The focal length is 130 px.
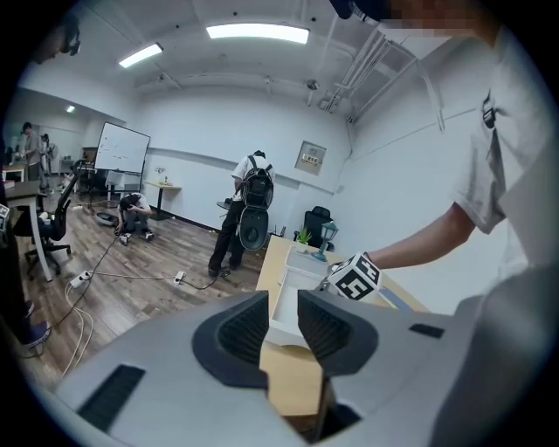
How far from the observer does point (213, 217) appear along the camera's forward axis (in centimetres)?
250.3

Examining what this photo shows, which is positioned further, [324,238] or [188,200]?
[188,200]

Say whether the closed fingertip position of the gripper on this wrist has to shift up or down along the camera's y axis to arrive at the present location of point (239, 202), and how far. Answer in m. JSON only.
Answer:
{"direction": "up", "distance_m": 0.287}

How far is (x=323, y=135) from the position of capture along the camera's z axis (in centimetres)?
213.8

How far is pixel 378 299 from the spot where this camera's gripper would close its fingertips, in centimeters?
70.8

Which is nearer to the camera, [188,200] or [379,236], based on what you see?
[379,236]

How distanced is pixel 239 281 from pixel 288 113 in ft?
9.570

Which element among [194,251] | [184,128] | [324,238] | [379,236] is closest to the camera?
[324,238]

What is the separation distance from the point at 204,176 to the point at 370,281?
290.7 centimetres

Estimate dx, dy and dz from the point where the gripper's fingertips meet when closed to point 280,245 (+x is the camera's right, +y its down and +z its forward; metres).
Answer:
(-0.011, 0.098, 0.781)

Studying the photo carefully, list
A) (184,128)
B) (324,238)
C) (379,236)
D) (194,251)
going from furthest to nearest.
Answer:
(184,128) > (194,251) > (379,236) > (324,238)

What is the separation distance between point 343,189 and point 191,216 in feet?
10.070

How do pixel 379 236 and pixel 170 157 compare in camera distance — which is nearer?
pixel 379 236

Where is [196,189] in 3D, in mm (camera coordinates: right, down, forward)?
(-1739, -711, 2380)

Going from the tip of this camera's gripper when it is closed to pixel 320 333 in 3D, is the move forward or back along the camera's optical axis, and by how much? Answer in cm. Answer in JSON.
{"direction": "back", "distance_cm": 3.4}

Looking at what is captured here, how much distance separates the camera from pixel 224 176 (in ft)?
7.672

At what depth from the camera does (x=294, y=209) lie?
95.04 inches

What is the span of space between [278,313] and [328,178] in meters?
2.415

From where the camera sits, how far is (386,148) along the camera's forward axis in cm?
121.4

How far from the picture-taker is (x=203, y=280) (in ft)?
4.112

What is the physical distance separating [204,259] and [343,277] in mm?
1857

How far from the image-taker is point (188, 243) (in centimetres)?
183.3

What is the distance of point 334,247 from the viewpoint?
199.1 cm

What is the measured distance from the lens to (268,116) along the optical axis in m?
2.072

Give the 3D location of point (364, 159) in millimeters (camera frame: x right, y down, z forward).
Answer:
(1249, -968, 1671)

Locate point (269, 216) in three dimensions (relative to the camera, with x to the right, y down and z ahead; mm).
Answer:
(-220, -127, 2451)

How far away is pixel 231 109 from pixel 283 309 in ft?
10.367
